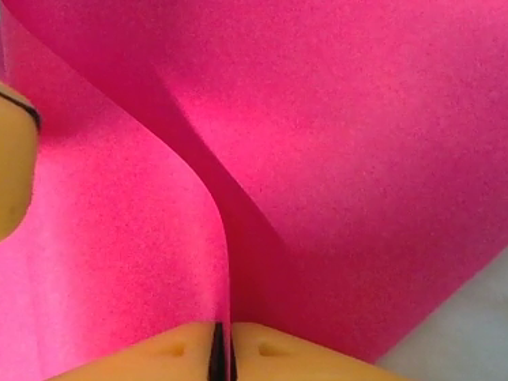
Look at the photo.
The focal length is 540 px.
Operator: What advance is still needed to bring the fingertips level with the pink sheet near (328, 46)? No need to be exact.
Robot: 1 cm along the approach axis.
Operator: How far vertically does the pink sheet near (328, 46) sit from the gripper's forward line, in the gripper's own frame? No need to be exact.
Robot: About 5 cm up.
Operator: Looking down from my wrist, is the pink sheet near (328, 46) off to my left? True or false?
Robot: false
